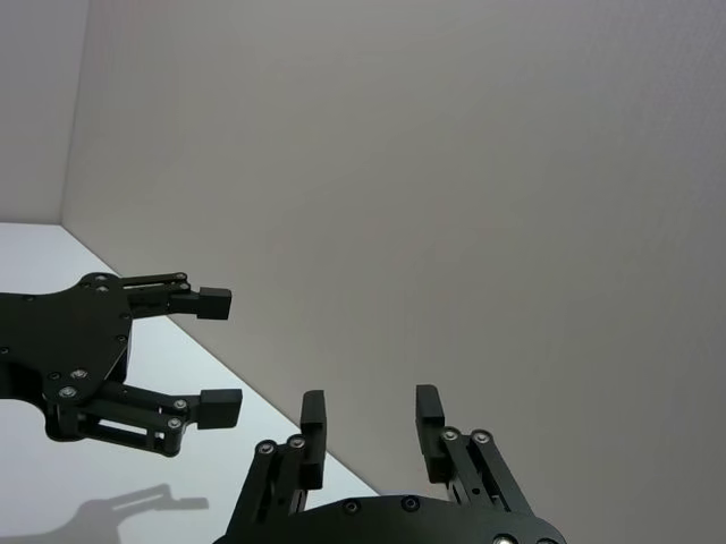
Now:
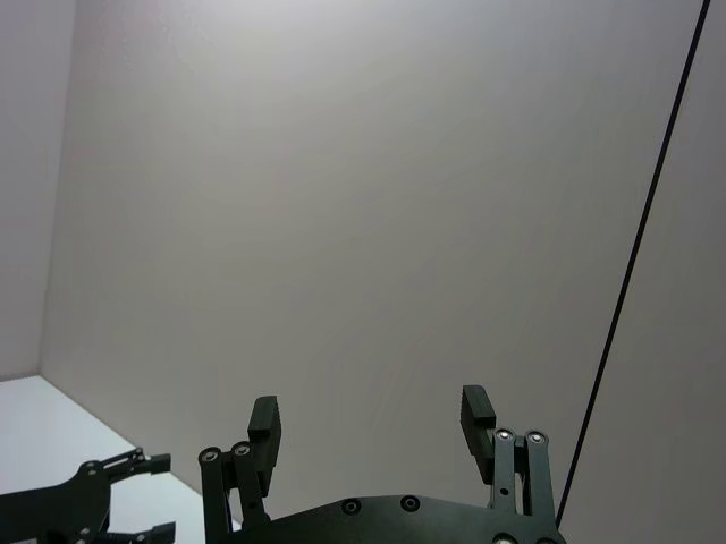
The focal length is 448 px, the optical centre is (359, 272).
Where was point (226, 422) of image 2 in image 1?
[291, 290]
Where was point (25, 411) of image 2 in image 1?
[37, 256]
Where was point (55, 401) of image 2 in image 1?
[74, 252]
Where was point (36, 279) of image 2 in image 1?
[60, 101]
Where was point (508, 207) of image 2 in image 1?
out of view
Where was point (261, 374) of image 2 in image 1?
[355, 223]
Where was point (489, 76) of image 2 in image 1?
out of view
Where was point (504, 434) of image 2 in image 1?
on the gripper
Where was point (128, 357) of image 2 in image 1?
[166, 203]
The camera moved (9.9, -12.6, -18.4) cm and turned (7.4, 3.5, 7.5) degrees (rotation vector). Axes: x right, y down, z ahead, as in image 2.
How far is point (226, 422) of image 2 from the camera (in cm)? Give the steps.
Match in image 1: (291, 290)
Lens distortion: small
Corrected for the turn = (291, 290) rotated by (-7.4, -3.5, -7.5) degrees = (268, 360)
Disparity in y = 360 - 422 = -62 px
Pixels from centre = 360 - 272 = 88 px
Depth = (focal length * move down - pixels from centre * move ahead) / disparity = (448 * (-12.6) - 88 * (-18.4)) / (-62) = (-5644.8 - (-1619.2)) / (-62) = -4025.6 / (-62) = 64.9 cm
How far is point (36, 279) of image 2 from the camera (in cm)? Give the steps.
Match in image 1: (60, 101)
Lens distortion: small
Corrected for the turn = (60, 101) rotated by (-7.4, -3.5, -7.5) degrees = (14, 200)
Disparity in y = 200 - 279 = -79 px
Pixels from centre = 200 - 272 = -72 px
Depth = (focal length * move down - pixels from centre * move ahead) / disparity = (448 * (-12.6) - (-72) * (-18.4)) / (-79) = (-5644.8 - 1324.8) / (-79) = -6969.6 / (-79) = 88.2 cm
